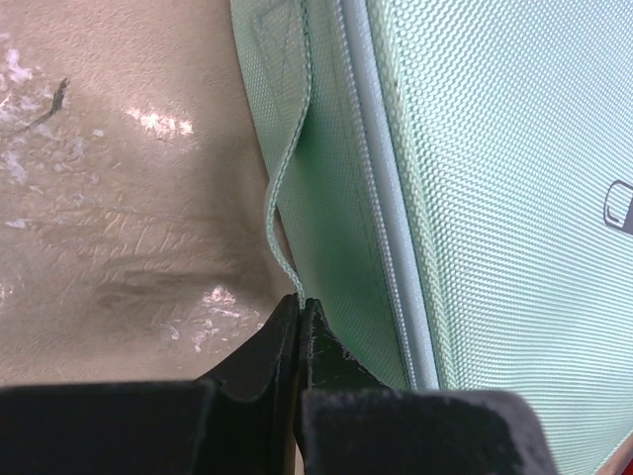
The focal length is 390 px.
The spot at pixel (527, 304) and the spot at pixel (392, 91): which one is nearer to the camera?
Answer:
spot at pixel (392, 91)
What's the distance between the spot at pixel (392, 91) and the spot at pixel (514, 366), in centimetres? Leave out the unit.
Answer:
10
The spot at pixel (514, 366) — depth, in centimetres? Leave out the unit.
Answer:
13
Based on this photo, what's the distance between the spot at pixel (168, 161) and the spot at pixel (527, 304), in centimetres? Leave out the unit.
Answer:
14
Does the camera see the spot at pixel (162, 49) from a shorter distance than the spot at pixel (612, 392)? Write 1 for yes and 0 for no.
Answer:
1
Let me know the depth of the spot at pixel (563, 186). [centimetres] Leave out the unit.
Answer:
12
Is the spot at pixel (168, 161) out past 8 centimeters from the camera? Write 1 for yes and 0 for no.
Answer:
1
